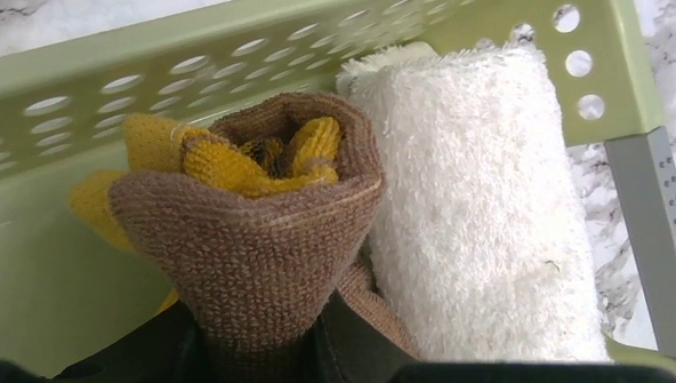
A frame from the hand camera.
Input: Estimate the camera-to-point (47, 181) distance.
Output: 148 millimeters
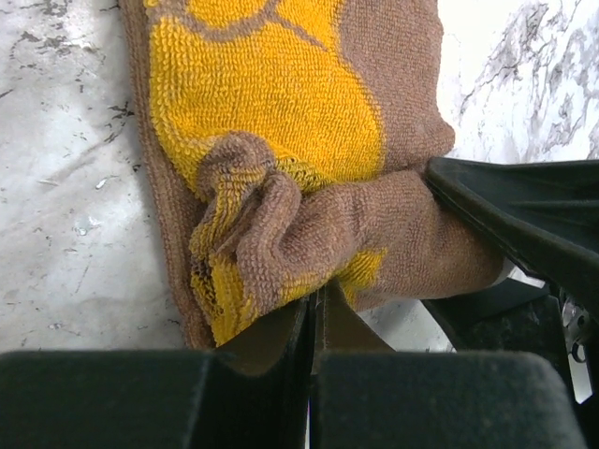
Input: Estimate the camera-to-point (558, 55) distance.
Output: 290 millimeters
